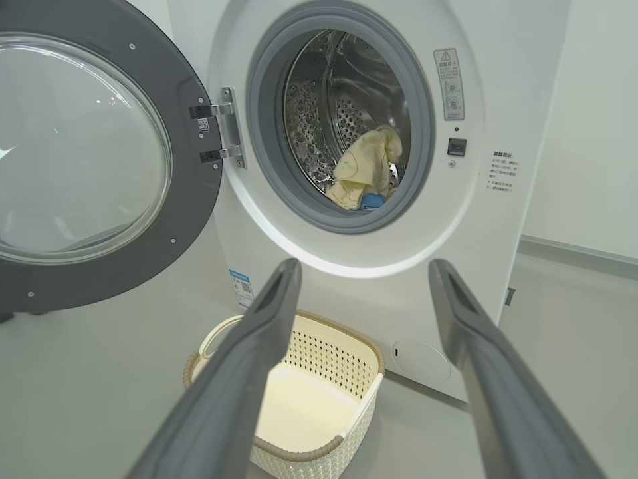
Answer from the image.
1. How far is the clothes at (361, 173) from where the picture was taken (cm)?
58.9 centimetres.
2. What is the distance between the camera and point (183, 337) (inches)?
I'd estimate 29.4 inches.
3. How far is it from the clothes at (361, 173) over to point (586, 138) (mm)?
Around 609 millimetres.
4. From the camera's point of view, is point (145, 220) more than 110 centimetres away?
no
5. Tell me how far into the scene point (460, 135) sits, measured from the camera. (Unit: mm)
Depth: 378 millimetres.
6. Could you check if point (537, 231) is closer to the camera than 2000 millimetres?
yes
